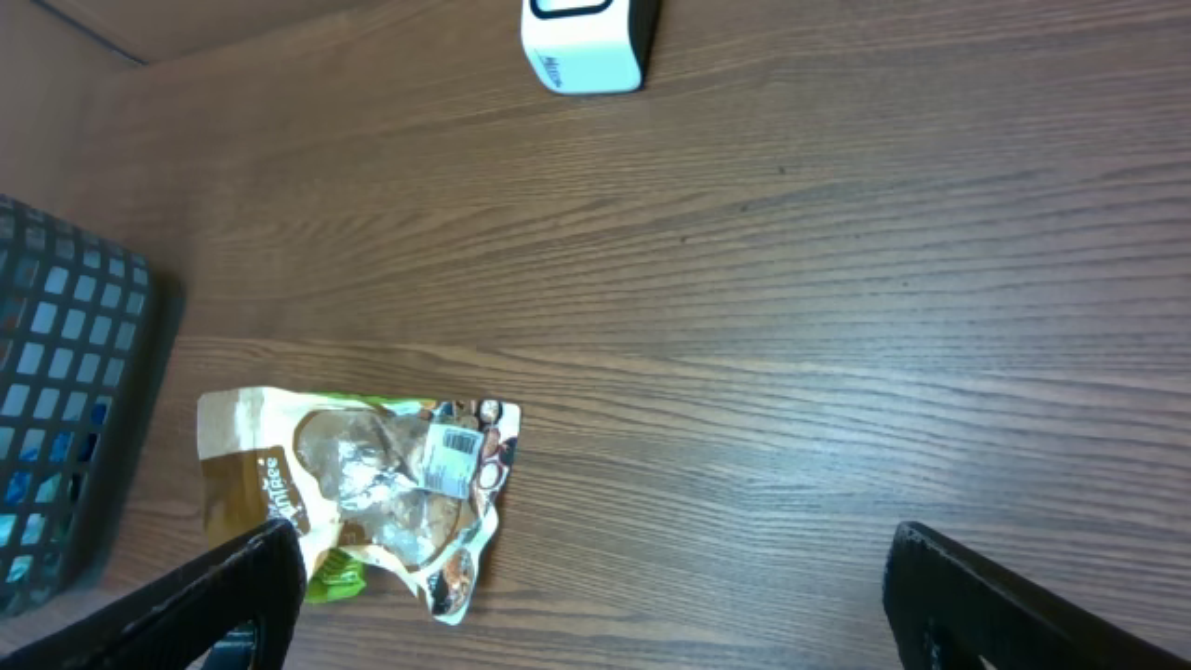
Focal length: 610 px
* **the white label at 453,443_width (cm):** 3
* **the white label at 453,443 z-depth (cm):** 45
